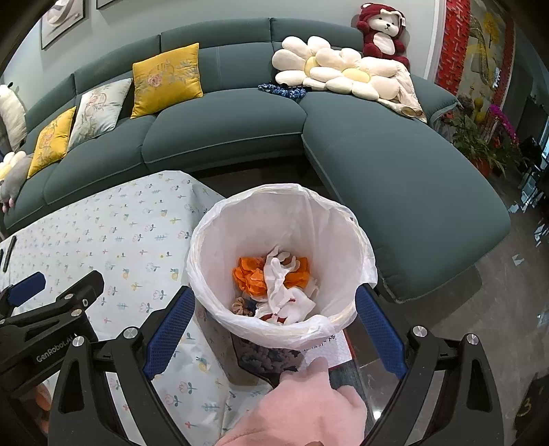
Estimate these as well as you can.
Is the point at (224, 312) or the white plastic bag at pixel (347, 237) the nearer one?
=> The point at (224, 312)
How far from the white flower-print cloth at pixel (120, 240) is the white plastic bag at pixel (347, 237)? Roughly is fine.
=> Approx. 406 millimetres
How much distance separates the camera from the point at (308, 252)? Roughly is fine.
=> Approx. 438 millimetres
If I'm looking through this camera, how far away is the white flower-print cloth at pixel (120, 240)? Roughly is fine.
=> Approx. 321 millimetres
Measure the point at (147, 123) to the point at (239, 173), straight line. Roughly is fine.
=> Approx. 574 millimetres
